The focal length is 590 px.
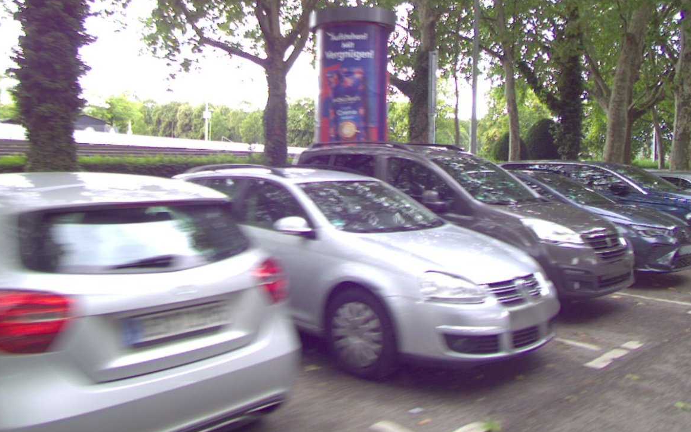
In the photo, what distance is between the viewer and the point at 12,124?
1324cm

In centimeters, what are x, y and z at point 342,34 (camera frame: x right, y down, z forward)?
(-5, -310, 1036)

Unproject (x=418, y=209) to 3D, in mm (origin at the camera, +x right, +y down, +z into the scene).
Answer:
(679, -62, 5802)

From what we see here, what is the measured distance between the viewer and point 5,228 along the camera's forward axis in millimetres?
2437

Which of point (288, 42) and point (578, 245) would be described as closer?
point (578, 245)

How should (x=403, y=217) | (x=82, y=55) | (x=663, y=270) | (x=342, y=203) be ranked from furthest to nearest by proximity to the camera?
(x=82, y=55)
(x=663, y=270)
(x=342, y=203)
(x=403, y=217)

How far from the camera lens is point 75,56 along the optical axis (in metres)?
12.9

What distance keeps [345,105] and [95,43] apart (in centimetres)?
660

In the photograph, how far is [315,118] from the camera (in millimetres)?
10819

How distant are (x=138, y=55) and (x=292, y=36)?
9.07 meters

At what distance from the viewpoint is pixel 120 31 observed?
21874mm

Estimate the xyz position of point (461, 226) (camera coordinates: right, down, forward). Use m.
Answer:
(1.01, 0.08, 5.37)

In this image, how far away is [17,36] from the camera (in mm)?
12256

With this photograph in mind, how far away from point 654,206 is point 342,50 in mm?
5299

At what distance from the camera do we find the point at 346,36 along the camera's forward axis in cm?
1035

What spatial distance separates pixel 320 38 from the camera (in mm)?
10768

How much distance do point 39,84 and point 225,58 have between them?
711cm

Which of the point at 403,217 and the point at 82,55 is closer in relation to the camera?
the point at 403,217

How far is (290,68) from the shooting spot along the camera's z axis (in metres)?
17.9

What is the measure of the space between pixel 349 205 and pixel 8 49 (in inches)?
403

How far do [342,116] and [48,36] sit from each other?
22.9 feet

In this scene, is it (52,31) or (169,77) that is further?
(169,77)

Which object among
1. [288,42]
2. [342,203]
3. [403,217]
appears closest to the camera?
[403,217]
